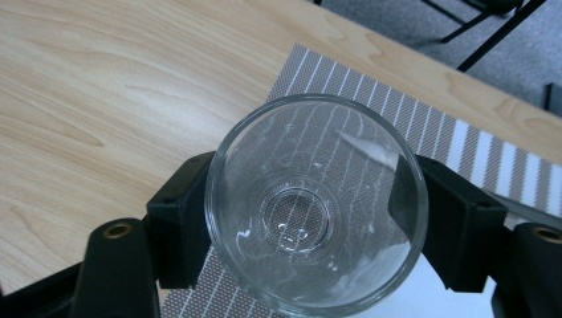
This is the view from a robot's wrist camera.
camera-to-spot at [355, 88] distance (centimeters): 24
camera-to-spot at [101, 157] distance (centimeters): 19
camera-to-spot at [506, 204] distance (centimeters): 22
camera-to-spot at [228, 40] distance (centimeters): 23
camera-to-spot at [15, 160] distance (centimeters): 19
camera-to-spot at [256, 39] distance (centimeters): 24
